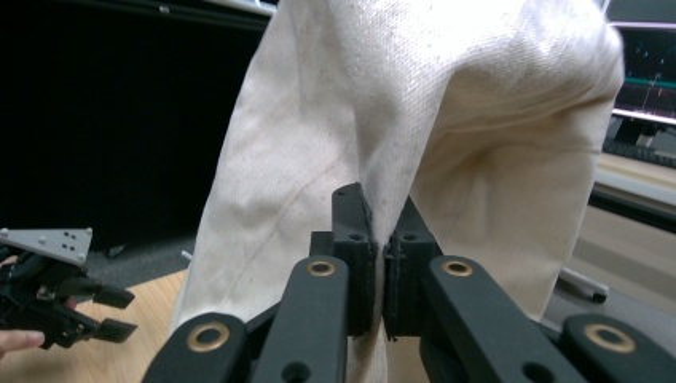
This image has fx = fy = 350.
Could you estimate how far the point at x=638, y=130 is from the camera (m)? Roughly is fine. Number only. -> 1.47
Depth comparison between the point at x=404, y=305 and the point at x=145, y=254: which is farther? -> point at x=145, y=254
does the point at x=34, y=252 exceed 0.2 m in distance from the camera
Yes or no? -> yes
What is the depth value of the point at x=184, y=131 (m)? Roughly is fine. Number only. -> 1.31
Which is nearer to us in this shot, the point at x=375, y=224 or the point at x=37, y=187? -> point at x=375, y=224
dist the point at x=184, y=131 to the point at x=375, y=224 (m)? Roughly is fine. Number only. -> 1.37
